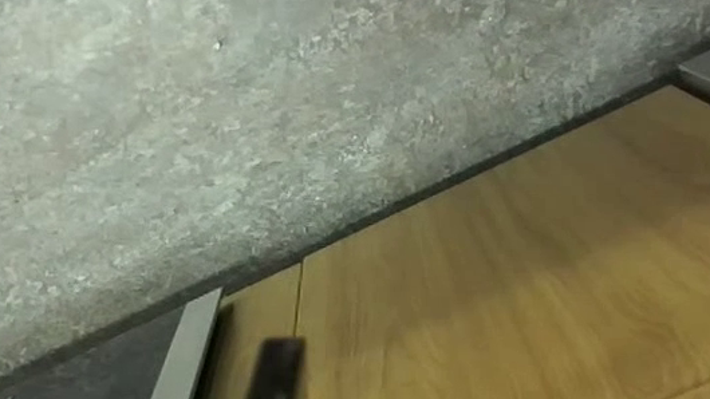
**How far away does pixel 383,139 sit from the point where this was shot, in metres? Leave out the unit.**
1.208

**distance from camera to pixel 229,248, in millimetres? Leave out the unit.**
1246

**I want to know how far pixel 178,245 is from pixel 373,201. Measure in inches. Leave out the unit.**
9.9

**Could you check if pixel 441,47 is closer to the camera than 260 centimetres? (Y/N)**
Y

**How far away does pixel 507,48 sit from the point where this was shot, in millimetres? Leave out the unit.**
1178

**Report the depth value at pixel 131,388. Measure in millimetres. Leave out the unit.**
926

